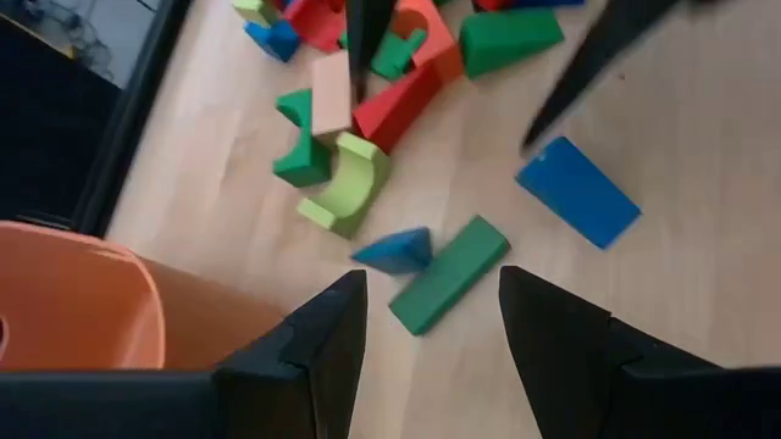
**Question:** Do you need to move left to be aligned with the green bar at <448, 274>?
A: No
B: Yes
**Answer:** A

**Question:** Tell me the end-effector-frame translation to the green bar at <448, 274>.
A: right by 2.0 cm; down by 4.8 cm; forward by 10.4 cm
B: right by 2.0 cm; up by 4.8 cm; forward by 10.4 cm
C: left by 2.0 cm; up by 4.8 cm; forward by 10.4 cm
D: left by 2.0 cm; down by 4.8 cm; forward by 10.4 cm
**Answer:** A

